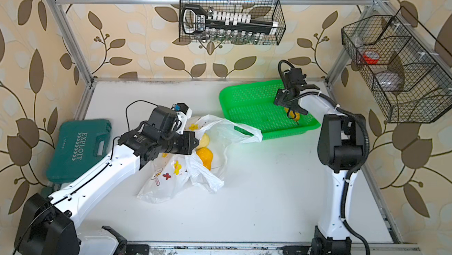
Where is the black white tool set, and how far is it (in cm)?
(196, 19), 85.5 cm
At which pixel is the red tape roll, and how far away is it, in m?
(371, 57), 0.828 m
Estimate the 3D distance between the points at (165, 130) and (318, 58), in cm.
89.2
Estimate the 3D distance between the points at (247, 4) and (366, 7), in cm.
45.8
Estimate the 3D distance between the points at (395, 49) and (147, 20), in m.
0.886
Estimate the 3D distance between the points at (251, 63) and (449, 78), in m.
0.686
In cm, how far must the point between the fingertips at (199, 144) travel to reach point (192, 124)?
9.7
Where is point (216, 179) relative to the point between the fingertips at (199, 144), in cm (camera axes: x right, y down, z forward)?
4.6, 8.5, -9.0
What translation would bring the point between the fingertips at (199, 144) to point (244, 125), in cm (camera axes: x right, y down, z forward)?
15.2, -5.4, 4.2
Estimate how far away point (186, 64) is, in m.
1.207
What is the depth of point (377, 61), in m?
0.851
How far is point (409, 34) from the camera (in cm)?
77.5
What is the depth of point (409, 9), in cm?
79.4
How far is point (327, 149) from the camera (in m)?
0.612
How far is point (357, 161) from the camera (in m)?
0.604
